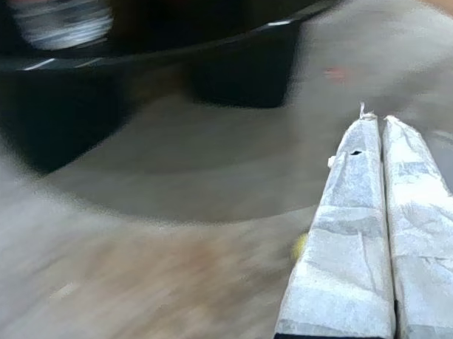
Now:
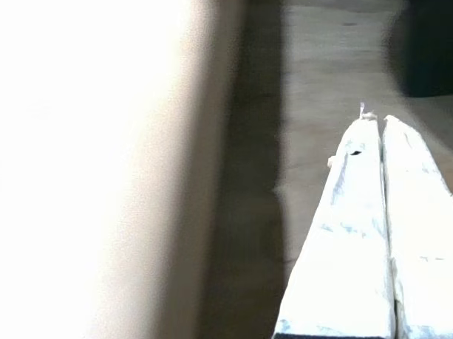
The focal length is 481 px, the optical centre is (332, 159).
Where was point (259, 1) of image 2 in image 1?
hidden
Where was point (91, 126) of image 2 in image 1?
out of view
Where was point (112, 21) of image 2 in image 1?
out of view
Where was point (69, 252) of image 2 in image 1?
out of view
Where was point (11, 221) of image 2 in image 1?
out of view
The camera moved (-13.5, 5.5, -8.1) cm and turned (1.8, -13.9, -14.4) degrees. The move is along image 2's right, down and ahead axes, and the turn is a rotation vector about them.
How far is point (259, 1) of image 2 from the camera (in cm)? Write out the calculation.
Same point in image 1: hidden, so can't triangulate
Depth ≈ 147.6 cm
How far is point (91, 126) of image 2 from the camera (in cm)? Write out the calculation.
Same point in image 1: out of view, so can't triangulate
Depth ≈ 45.1 cm
